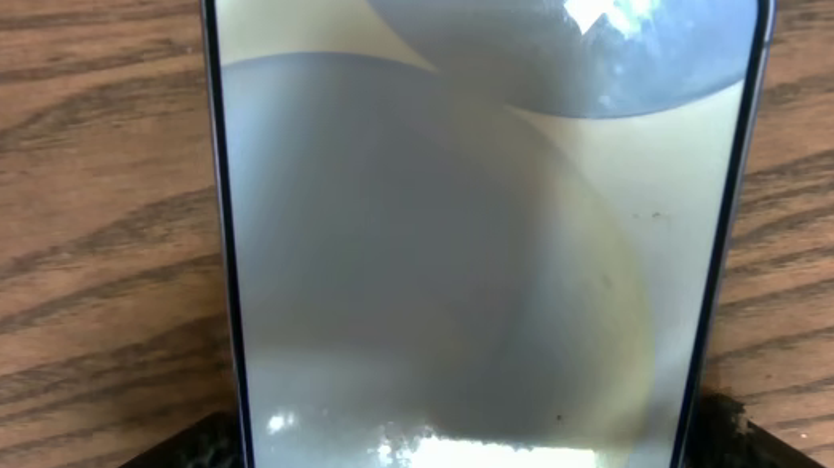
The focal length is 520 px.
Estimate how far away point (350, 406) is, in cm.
8.6
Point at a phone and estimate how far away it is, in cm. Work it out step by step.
Location: (484, 118)
Edges: (226, 255), (722, 255)
Size in the image = 722 - 226 = 496 px
Actual size ~ 7.5 cm
Distance from the camera = focal length * actual size / size in the image = 520 * 7.5 / 496 = 7.9 cm
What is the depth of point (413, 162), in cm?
7.4
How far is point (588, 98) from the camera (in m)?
0.071
